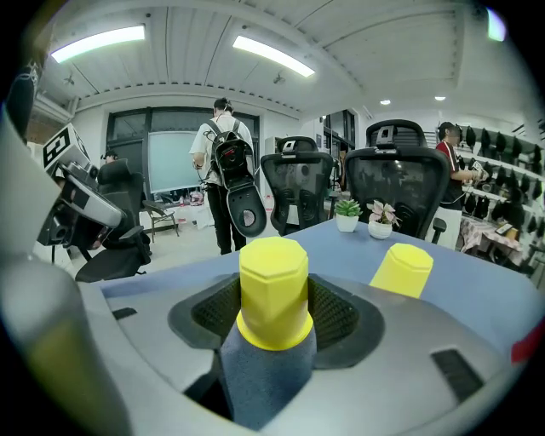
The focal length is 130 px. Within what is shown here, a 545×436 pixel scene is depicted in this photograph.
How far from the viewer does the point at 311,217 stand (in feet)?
3.290

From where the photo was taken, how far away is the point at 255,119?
116.40 inches

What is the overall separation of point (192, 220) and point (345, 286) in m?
2.704

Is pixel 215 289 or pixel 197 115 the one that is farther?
pixel 197 115

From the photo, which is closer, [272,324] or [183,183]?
[272,324]

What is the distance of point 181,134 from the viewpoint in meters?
2.162

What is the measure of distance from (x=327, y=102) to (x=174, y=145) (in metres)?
3.771

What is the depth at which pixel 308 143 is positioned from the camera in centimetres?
78.3

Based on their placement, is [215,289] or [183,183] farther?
[183,183]

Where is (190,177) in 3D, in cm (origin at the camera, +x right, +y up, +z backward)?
(-187.9, 79.5, -247.9)

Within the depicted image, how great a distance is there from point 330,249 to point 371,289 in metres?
0.192

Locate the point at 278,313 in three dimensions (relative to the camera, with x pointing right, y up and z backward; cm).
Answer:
(0.3, -8.1, -8.8)

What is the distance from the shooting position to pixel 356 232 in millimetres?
315

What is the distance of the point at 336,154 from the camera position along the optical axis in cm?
464.6

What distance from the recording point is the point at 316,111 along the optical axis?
2.927 m

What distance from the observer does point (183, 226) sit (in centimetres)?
225.2

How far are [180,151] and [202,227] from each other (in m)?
1.737
